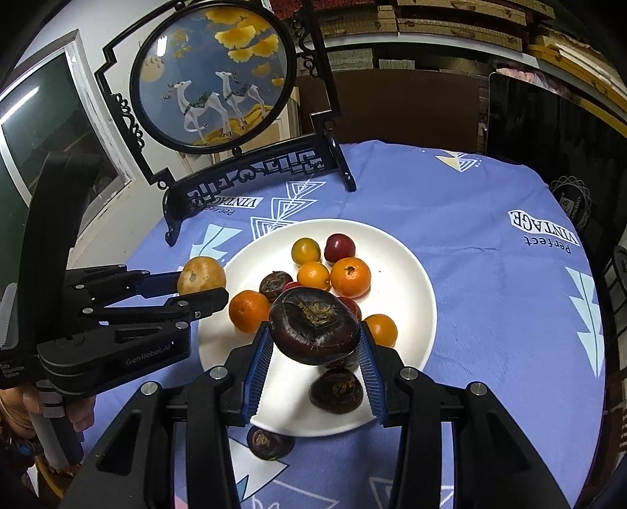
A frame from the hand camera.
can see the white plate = yes
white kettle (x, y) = not found
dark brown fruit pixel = column 314, row 325
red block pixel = not in frame
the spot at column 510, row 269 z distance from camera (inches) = 9.1
